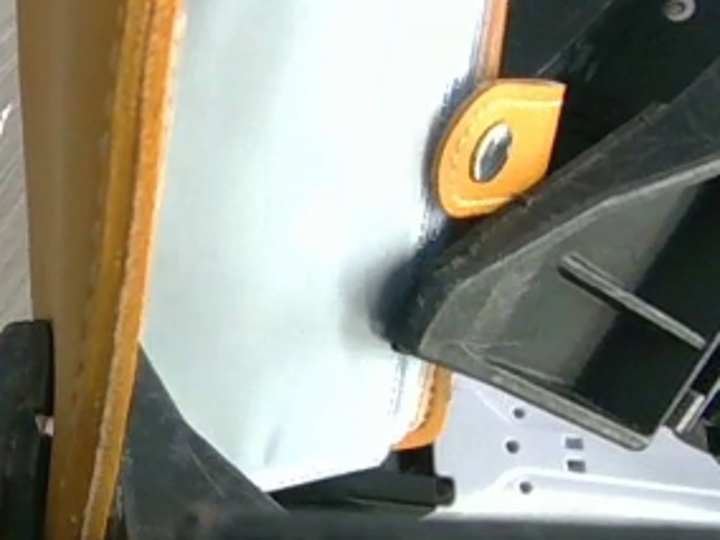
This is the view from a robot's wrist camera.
[request] distance camera the spot at (x=373, y=49)
[reply] 0.158 m
[request] What's the camera depth reading for the spot at (x=399, y=11)?
[reply] 0.158 m
[request] Work out how far the spot at (x=173, y=295) is from the camera's viewpoint.
[reply] 0.150 m
[request] distance camera the spot at (x=698, y=237)
[reply] 0.221 m
[request] The spot at (x=457, y=247): how much farther than the spot at (x=244, y=143)?
[reply] 0.035 m
[request] Tell me the distance between the camera and the spot at (x=11, y=226).
[reply] 0.445 m
[request] How far does the spot at (x=244, y=143) sit from the spot at (x=173, y=295)?
[reply] 0.023 m
